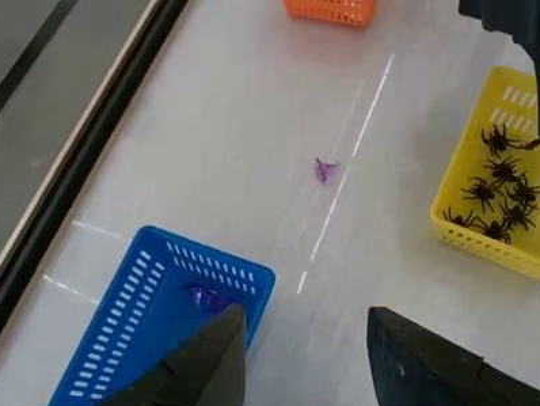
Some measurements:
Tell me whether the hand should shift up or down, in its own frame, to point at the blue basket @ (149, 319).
Down.
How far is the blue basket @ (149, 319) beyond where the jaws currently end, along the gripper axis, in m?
0.226 metres.
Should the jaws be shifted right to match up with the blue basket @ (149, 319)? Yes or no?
No
